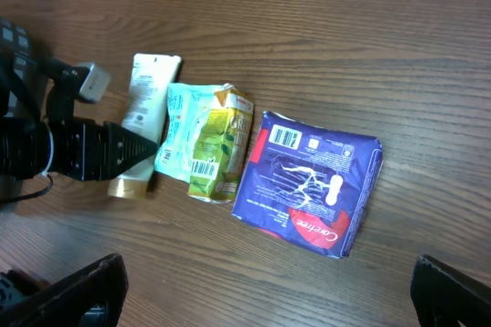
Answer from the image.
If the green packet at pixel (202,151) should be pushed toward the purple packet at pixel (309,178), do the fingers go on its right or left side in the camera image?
left
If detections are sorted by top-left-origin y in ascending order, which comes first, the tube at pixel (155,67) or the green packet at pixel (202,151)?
the tube
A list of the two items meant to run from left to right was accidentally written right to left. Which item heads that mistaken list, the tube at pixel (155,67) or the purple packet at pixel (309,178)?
the purple packet
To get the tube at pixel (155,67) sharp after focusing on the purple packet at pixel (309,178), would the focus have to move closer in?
no
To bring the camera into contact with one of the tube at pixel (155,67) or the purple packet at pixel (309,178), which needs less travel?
the purple packet
